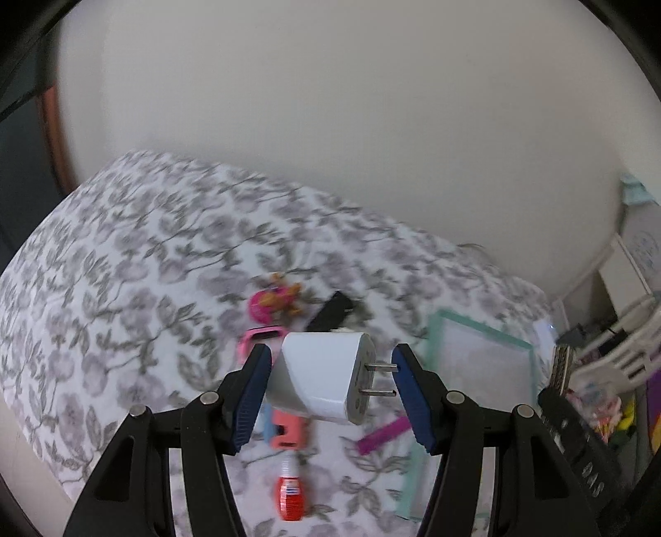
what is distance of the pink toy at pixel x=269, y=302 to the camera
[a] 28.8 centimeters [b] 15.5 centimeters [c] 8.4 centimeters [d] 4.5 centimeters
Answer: [a] 28.8 centimeters
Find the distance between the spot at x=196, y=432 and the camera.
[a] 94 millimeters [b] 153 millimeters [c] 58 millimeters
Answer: [c] 58 millimeters
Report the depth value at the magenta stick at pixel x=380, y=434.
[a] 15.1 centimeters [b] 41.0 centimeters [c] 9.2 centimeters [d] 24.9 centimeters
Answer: [d] 24.9 centimeters
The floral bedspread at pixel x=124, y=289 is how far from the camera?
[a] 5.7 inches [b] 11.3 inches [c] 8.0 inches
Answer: [b] 11.3 inches
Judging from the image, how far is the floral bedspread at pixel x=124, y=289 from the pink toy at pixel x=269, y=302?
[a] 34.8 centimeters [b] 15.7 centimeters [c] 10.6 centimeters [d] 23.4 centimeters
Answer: [d] 23.4 centimeters
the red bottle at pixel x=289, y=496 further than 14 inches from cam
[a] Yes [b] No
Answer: [b] No
